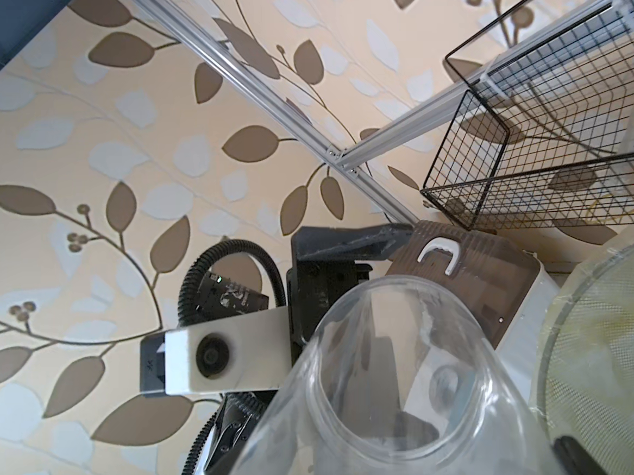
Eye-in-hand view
Question: Estimate the distance that separates the yellow-lined grey bin at [548, 343] and the spot at [75, 214]. Give it in centimetres. Return JSON.
Answer: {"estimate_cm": 80.2}

Question: How far is the spot at [116, 69] located from the spot at [224, 365] in centimetres? Return JSON.
Answer: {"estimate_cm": 74.0}

Question: Tell me how far into the scene the yellow-lined grey bin at [548, 343] sits, measured from the camera. Give it in centimetres. Return JSON.
Answer: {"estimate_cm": 30.8}

Question: which of the spot at [414, 208] and the spot at [75, 214] does the camera see from farther away
Return JSON.
Answer: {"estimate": "spot at [414, 208]"}

Question: Compare the depth of the spot at [284, 158] and the spot at [224, 365]; which is closer to the camera? Return JSON.
Answer: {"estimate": "spot at [224, 365]"}

Question: Give the 3D distance separating the spot at [42, 201] and the spot at [414, 208]. Give it in centimetres. Return JSON.
Answer: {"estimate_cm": 72.9}

